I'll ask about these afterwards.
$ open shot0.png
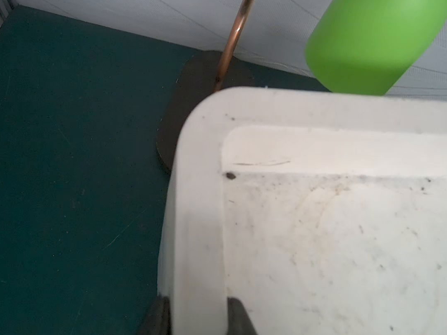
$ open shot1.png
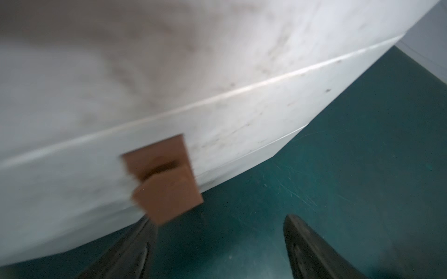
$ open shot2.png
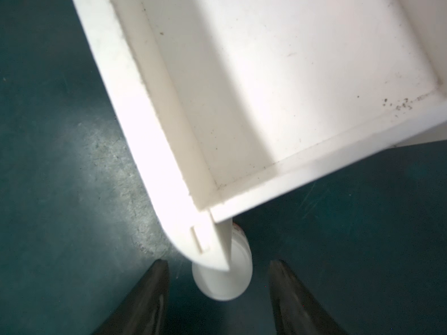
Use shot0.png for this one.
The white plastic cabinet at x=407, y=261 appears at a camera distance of 12.3 centimeters.
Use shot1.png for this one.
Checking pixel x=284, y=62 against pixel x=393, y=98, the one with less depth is pixel x=284, y=62.
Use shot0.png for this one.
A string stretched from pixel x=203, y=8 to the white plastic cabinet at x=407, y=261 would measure 40.7 centimeters.
